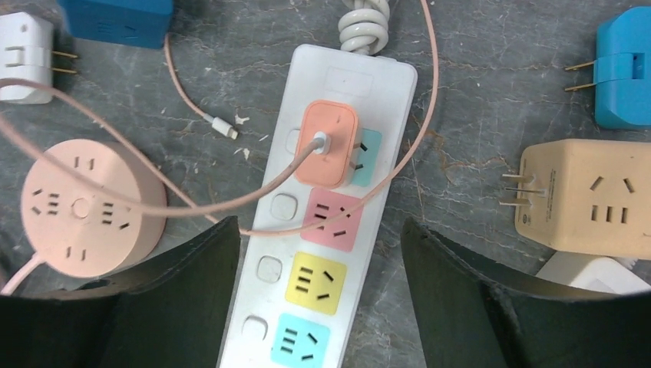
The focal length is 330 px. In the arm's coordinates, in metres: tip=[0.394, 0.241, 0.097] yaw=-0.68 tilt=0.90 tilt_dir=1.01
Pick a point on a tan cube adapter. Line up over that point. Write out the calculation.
Tan cube adapter: pixel (582, 201)
Going straight down, the gripper lands at: (332, 213)
Offset right in the image ≈ 0.124 m
Offset up in the image ≈ 0.010 m
Image right, in the arm's axes = (cos(yaw), sin(yaw)) = (cos(-0.68), sin(-0.68)) = (0.778, -0.629)
Image up, in the arm's axes = (-sin(yaw), cos(yaw)) = (0.629, 0.778)
Move = offset right · image right + offset up · image up = 0.124 · (0.778, -0.629) + 0.010 · (0.629, 0.778) = (0.103, -0.070) m
New position = tip + move = (0.394, 0.241) + (0.103, -0.070) = (0.497, 0.171) m
Length of the move = √(0.103² + (-0.070)²) = 0.125 m
Already lined up (within 0.02 m)? 0.125 ≥ 0.02, so no
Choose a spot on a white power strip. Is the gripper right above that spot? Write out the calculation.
White power strip: pixel (304, 271)
Going straight down, the gripper lands at: (332, 213)
Offset right in the image ≈ -0.018 m
Offset up in the image ≈ -0.038 m
Image right, in the arm's axes = (cos(yaw), sin(yaw)) = (cos(-0.68), sin(-0.68)) = (0.778, -0.629)
Image up, in the arm's axes = (-sin(yaw), cos(yaw)) = (0.629, 0.778)
Move = offset right · image right + offset up · image up = -0.018 · (0.778, -0.629) + (-0.038) · (0.629, 0.778) = (-0.038, -0.018) m
New position = tip + move = (0.394, 0.241) + (-0.038, -0.018) = (0.356, 0.223) m
Length of the move = √((-0.038)² + (-0.018)²) = 0.042 m
Lined up (within 0.02 m)? 0.042 ≥ 0.02, so no
